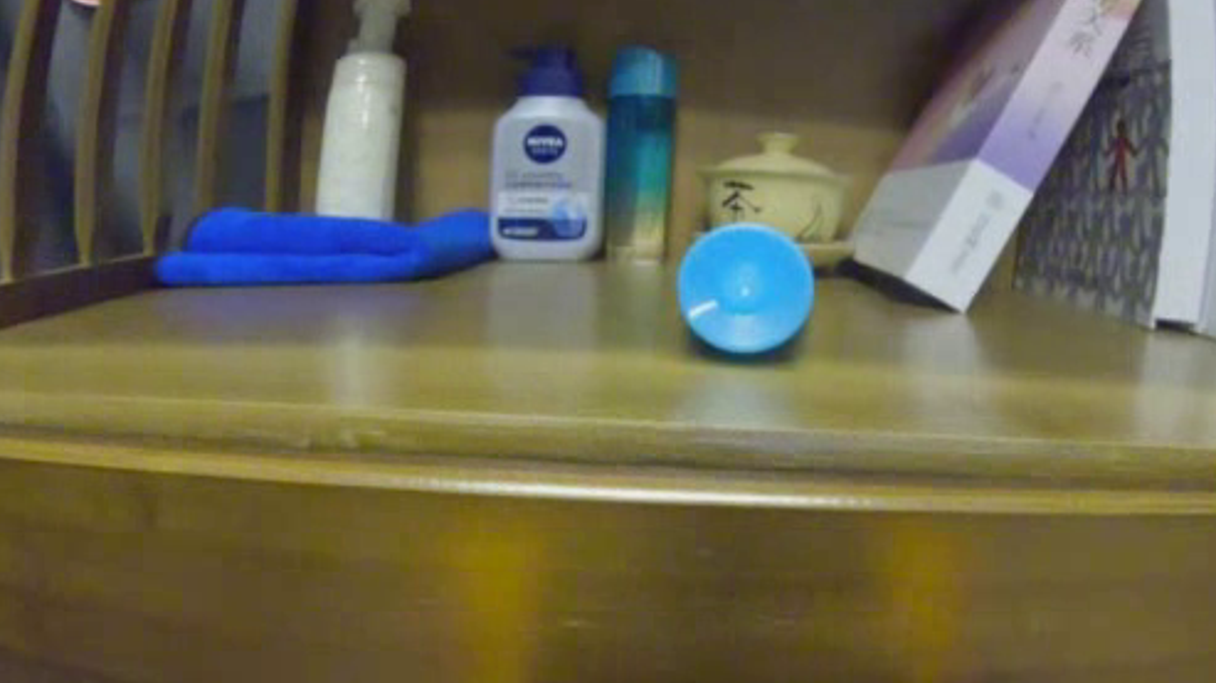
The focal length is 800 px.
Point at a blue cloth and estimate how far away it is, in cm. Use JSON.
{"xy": [252, 245], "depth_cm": 30.2}
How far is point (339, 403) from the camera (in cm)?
12.3
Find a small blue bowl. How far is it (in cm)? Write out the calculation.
Location: (746, 282)
Endpoints: (679, 289), (815, 289)
Span in pixels = 815 − 679 = 136 px
True span ≈ 3.0 cm
Depth = focal length × true span ÷ span in pixels = 800 × 3.0 ÷ 136 = 17.6 cm
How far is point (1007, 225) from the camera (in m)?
0.289
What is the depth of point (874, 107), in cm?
42.6
